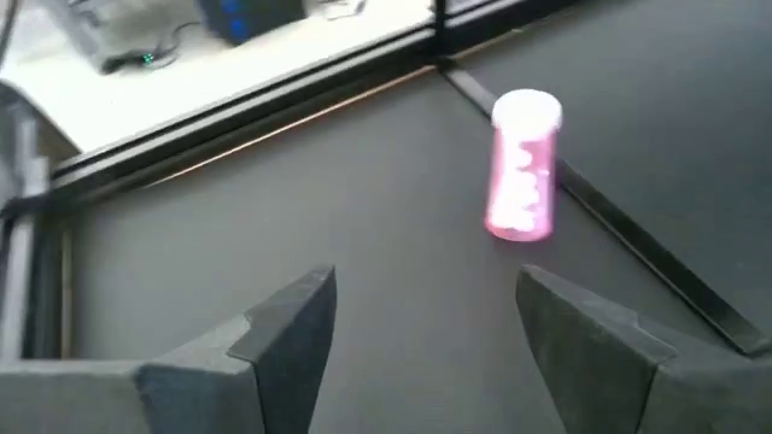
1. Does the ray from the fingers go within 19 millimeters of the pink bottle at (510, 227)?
No
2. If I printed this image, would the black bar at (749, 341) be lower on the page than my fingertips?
Yes.
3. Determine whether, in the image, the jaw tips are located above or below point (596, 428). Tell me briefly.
In the image, the jaw tips are above point (596, 428).
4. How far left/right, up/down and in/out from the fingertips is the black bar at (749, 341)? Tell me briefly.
106 millimeters to the right, 24 millimeters down and 8 millimeters forward in the gripper frame.
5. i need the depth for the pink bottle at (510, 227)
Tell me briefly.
Approximately 158 millimeters.
